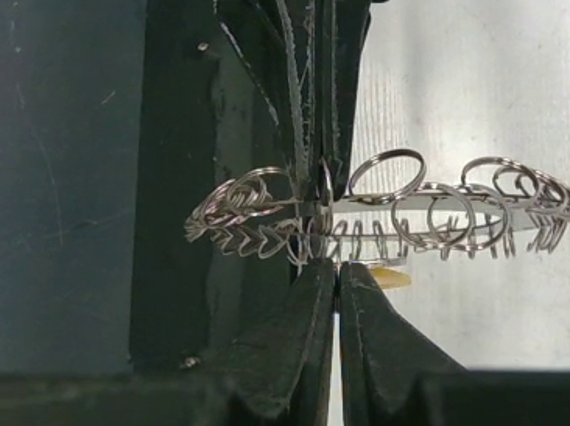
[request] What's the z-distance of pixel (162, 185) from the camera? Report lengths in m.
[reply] About 0.492 metres.
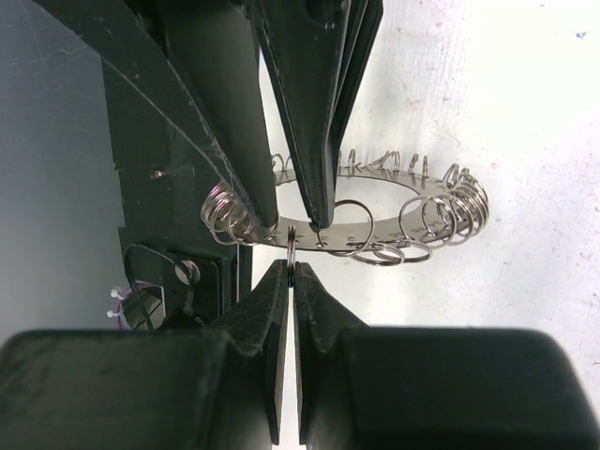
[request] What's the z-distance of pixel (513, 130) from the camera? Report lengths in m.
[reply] About 0.263 metres.
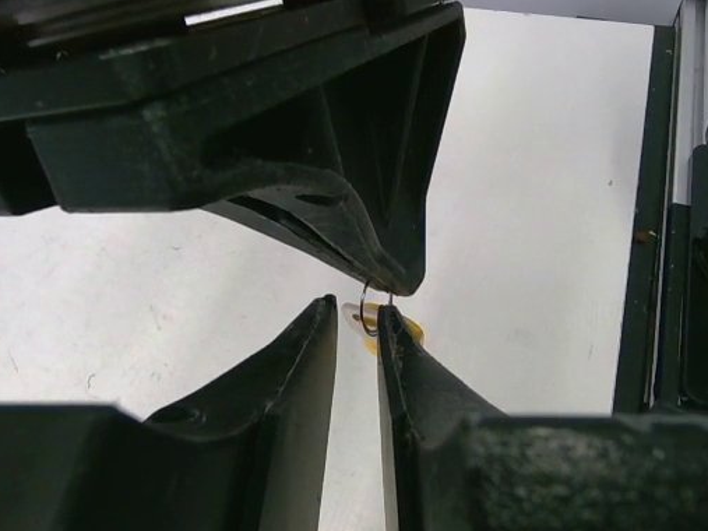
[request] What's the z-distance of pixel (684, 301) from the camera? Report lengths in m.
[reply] About 0.327 metres.
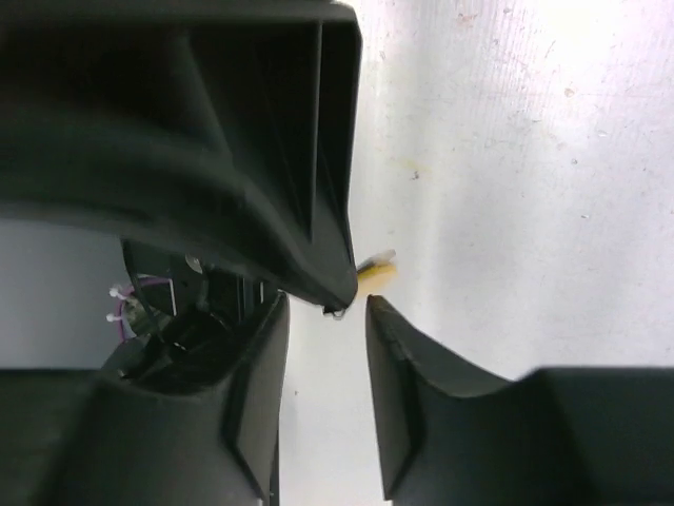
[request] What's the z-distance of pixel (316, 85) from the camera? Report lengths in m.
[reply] About 0.085 metres.
